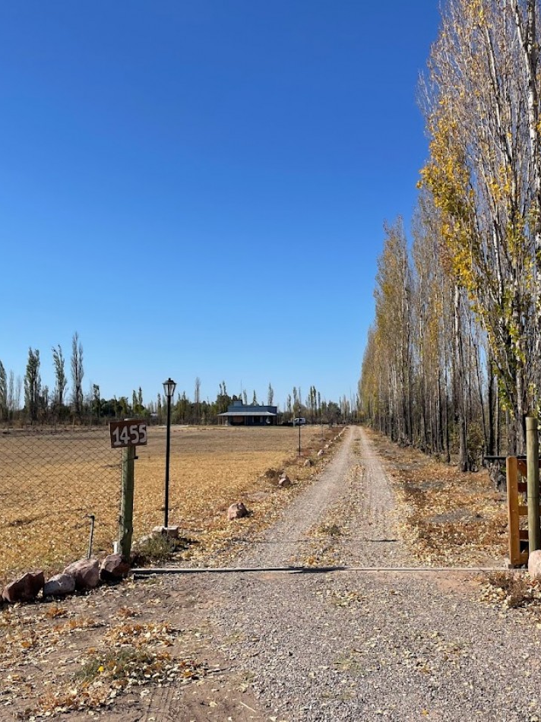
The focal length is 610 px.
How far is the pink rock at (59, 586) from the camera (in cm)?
680.9
